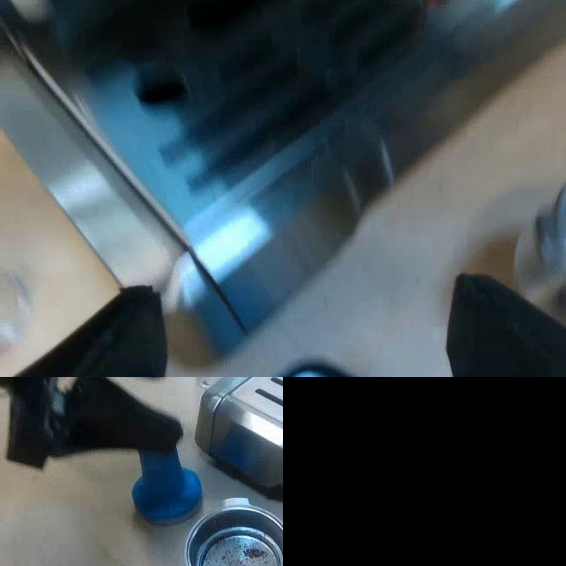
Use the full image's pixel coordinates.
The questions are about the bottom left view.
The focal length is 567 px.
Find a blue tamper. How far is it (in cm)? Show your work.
Position in the image: (165, 492)
Endpoints: (132, 489), (200, 483)
Span in the image = √((200 − 132)² + (489 − 483)²) = 68 px
True span ≈ 5.0 cm
Distance from the camera = focal length × true span / span in the image = 567 × 5.0 / 68 = 41.7 cm
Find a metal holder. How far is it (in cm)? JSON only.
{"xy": [241, 561], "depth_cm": 32.5}
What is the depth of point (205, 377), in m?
0.491
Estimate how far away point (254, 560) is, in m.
0.323
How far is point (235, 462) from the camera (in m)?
0.407
